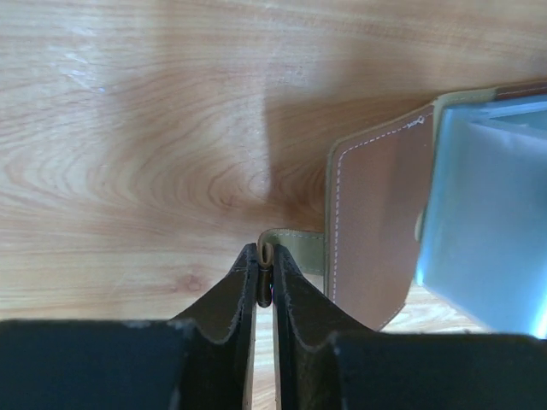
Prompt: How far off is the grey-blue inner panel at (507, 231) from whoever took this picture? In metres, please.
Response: 0.149 metres

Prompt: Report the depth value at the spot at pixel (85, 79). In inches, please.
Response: 4.7 inches

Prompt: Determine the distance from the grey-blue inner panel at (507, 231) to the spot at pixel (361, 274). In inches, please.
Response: 2.4 inches

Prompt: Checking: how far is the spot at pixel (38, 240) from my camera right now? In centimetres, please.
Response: 14.0 centimetres

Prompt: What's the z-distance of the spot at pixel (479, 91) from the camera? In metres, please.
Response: 0.160 metres

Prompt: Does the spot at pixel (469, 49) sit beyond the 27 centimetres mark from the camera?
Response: No

